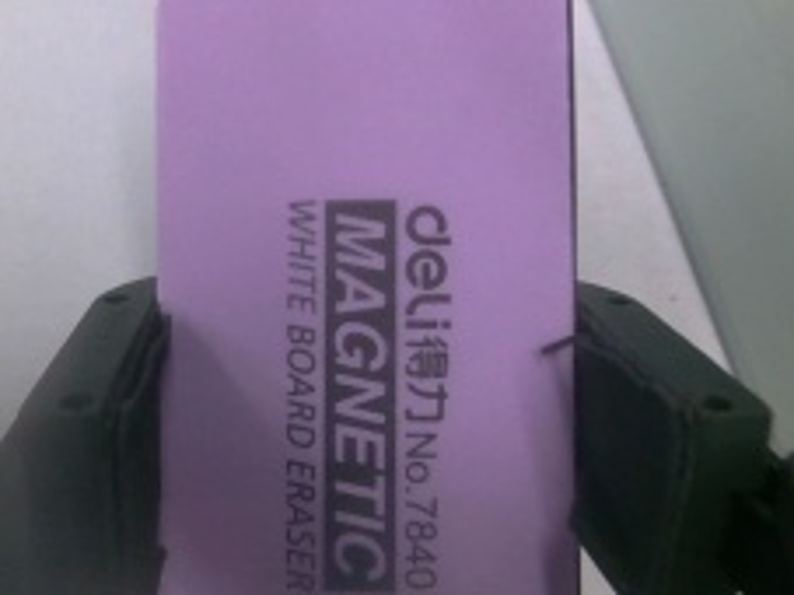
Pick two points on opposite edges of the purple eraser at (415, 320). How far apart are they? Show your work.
Physical span ≈ 4.6 cm
Edge pixels: (173, 320), (571, 320)
Apparent span = 571 − 173 = 398 px
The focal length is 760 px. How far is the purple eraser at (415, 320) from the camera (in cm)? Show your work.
Depth = focal length × physical span / apparent span = 760 × 4.6 / 398 = 8.8 cm
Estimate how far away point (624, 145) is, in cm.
15.4
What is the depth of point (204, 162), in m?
0.091
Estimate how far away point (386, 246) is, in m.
0.088
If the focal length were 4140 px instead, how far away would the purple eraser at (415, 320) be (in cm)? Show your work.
Depth = focal length × physical span / apparent span = 4140 × 4.6 / 398 = 47.8 cm
